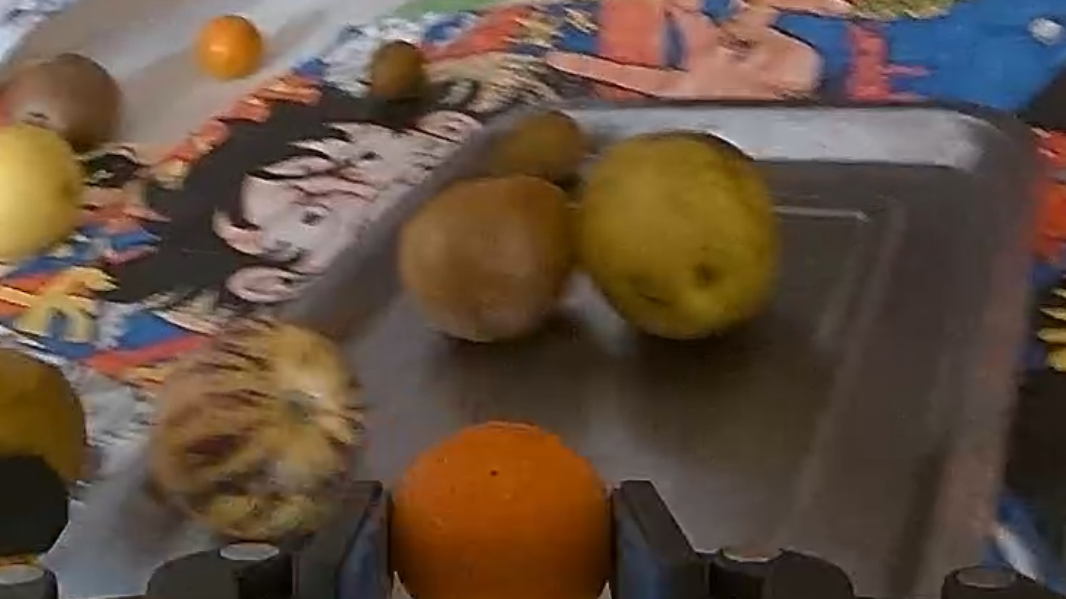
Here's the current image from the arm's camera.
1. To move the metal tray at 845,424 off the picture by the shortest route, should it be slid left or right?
right
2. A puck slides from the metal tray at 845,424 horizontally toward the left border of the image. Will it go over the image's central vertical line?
yes
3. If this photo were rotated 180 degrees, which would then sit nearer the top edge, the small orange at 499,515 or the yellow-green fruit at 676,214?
the small orange
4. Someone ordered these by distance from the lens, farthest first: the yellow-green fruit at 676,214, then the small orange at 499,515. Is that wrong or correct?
correct
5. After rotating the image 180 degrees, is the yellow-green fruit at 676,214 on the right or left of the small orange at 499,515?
left
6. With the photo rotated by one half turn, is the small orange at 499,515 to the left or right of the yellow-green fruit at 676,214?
right
